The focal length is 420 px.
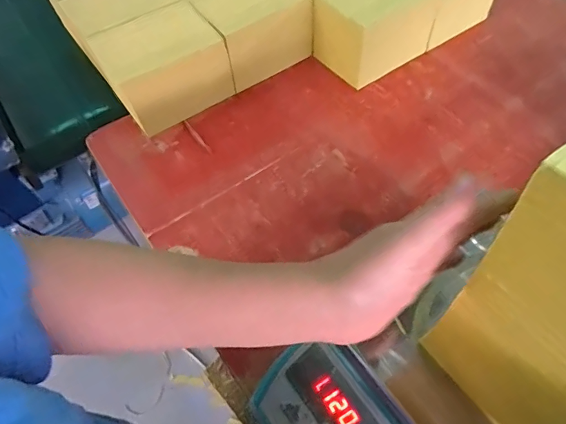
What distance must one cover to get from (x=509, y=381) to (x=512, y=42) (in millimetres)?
649

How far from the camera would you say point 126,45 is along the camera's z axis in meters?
0.567

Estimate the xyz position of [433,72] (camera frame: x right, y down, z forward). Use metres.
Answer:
(0.253, -0.238, 0.699)

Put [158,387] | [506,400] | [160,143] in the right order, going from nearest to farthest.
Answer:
[506,400], [160,143], [158,387]

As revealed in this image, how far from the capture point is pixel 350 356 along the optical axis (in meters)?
0.393

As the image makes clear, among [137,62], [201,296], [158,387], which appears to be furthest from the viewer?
[158,387]

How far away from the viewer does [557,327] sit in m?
0.231

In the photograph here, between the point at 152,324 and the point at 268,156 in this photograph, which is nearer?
the point at 152,324

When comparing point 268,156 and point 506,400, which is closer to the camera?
point 506,400

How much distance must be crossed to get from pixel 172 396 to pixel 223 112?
3.013 ft

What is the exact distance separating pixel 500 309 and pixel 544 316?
28 mm

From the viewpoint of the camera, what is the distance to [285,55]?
68.9cm

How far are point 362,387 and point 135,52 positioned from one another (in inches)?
19.43

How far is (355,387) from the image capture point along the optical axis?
373 millimetres

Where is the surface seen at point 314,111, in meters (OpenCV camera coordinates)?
(0.049, -0.159, 0.649)

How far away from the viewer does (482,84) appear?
0.674m

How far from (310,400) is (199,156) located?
0.372 meters

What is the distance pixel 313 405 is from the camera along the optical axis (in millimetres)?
379

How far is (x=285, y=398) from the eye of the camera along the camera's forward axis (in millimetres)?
391

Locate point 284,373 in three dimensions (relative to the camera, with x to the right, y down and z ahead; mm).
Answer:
(1, 147, 395)

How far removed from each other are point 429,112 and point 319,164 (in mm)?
199

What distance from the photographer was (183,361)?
1248 mm

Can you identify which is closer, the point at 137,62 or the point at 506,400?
the point at 506,400
